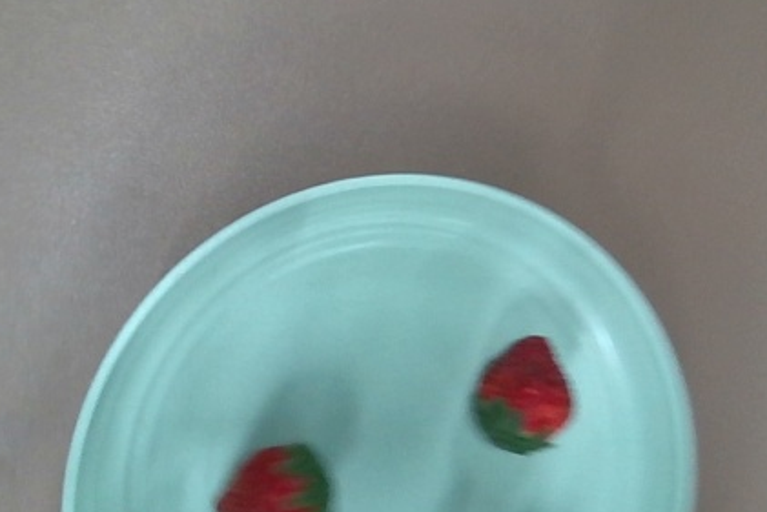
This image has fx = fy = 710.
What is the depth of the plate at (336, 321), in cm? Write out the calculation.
Physical span ~ 19.5 cm
Edges: (73, 439), (693, 439)
Span in pixels = 693 - 73 = 620 px
Depth = focal length * physical span / span in pixels = 710 * 19.5 / 620 = 22.3 cm
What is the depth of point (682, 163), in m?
0.262
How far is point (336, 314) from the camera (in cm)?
23.1
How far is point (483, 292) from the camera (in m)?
0.239
